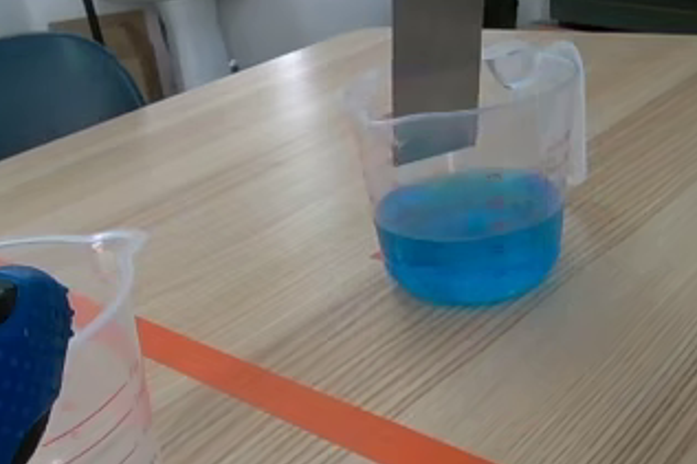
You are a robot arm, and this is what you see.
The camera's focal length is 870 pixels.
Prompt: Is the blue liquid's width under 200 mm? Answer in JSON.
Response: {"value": true}

